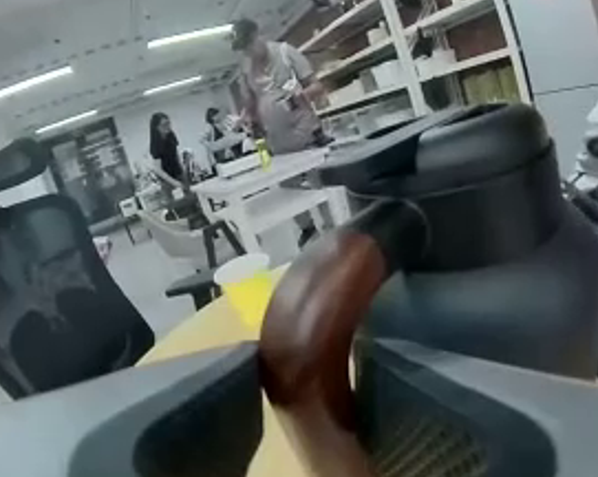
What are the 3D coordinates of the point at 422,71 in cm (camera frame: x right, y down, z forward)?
(107.5, -142.0, 255.3)

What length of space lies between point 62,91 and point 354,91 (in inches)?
162.34

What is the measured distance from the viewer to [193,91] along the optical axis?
4.81 metres

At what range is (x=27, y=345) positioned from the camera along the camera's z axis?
65.4cm

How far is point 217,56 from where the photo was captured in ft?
16.00

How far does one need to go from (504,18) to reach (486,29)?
648 millimetres

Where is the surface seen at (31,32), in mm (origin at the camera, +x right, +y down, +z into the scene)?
(-2905, -2099, 2609)

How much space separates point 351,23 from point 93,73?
3.70 metres

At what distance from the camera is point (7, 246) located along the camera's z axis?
69.8 centimetres

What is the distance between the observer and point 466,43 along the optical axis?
2.59 meters

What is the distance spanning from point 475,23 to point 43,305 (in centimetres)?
348.7

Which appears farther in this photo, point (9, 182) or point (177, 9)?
point (177, 9)

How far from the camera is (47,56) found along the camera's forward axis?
130.09 inches

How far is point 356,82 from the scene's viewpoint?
3371mm

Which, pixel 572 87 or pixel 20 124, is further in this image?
pixel 20 124

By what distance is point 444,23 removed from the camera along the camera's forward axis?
7.649 feet

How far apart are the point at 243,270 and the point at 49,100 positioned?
5.38m

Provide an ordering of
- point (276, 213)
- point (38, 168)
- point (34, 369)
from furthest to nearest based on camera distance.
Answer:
point (276, 213) → point (38, 168) → point (34, 369)

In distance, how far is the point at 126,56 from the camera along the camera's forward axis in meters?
4.11

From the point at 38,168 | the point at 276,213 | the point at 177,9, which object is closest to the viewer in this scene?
the point at 38,168

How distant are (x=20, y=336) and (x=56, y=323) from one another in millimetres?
102

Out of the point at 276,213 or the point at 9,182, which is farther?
the point at 276,213

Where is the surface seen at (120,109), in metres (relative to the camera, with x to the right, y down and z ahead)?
(-2.689, -1.859, 4.413)
